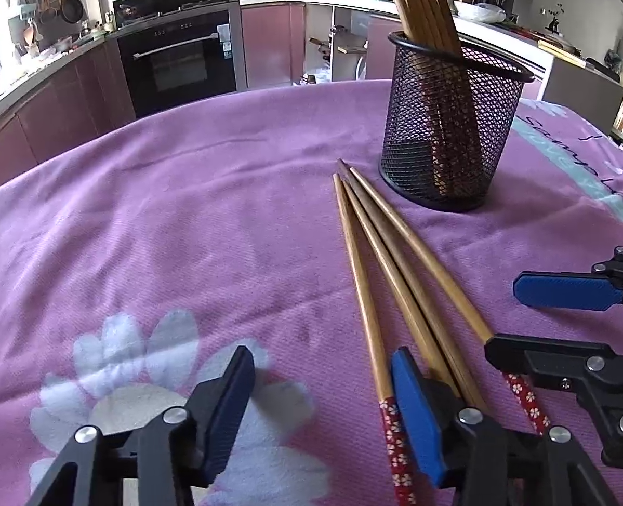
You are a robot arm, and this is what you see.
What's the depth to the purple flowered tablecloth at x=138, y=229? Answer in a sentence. In this image, the depth of the purple flowered tablecloth at x=138, y=229 is roughly 17.2 cm.
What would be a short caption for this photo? Chopsticks and grippers at a kitchen table
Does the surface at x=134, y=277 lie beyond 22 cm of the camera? No.
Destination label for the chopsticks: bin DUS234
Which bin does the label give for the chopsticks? Bin DUS234
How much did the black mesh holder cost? The photo can't tell us what the holder cost.
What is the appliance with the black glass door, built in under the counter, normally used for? It looks like an oven, which is normally used for baking and roasting food.
